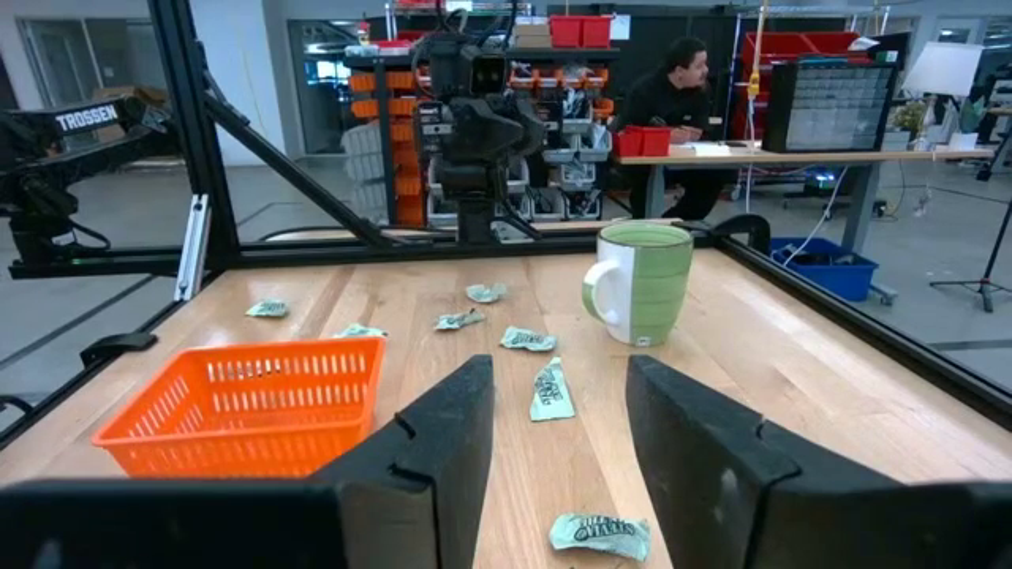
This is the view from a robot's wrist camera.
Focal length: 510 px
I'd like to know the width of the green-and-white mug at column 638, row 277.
around 8.9 cm

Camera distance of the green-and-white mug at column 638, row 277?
around 45.4 cm

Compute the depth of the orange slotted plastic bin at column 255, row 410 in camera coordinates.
around 39.2 cm

